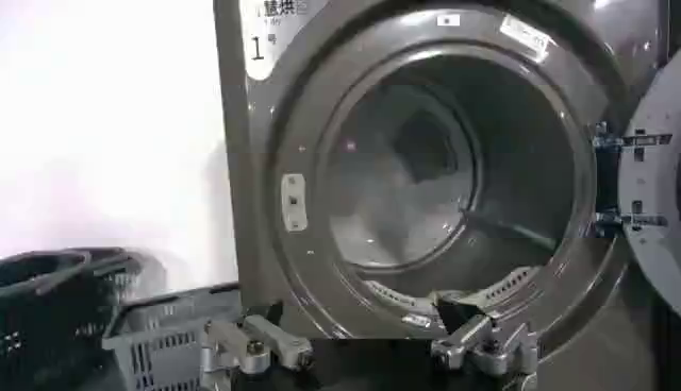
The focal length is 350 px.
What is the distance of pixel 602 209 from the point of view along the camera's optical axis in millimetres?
202

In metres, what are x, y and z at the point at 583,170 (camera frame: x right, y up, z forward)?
(0.139, 0.017, 0.201)

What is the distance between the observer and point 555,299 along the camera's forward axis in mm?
210

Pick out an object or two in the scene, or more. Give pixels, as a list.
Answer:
- dryer [320, 213]

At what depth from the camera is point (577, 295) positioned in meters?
0.21

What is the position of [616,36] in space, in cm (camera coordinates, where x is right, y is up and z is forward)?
(15.1, 9.0, 19.1)

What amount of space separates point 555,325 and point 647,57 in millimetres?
160

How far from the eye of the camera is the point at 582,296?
0.21 m

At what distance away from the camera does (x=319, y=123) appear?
7.57 inches

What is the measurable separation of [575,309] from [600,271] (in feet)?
0.09

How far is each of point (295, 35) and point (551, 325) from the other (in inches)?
8.74

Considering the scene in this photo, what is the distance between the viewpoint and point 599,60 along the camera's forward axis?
0.639 ft

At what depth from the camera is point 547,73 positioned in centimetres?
19.7

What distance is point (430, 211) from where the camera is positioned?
0.25 metres

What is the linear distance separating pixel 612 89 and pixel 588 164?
0.142 feet
